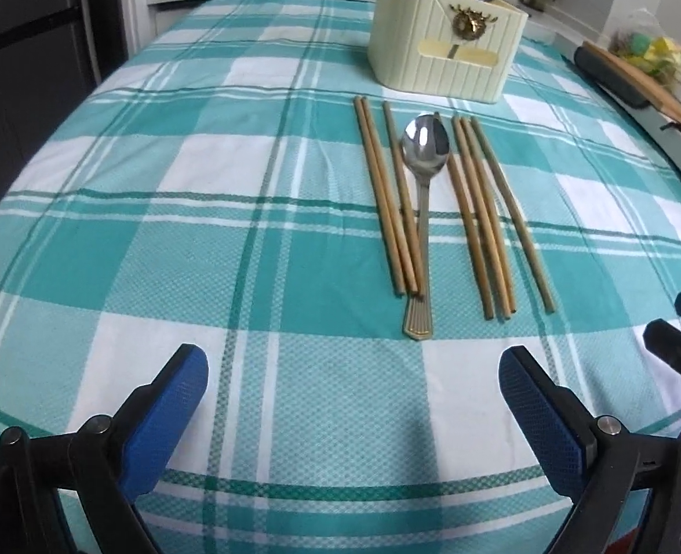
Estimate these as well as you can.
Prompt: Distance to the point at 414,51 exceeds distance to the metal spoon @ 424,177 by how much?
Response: About 5.2 cm further away.

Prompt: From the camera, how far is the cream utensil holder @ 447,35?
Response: It's about 29.9 cm away.

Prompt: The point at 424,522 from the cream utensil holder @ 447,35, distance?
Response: Around 40.4 cm.

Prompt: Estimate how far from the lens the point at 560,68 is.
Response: Its depth is about 56.5 cm.

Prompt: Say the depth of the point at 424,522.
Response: The camera is 12.5 cm from the point at 424,522.

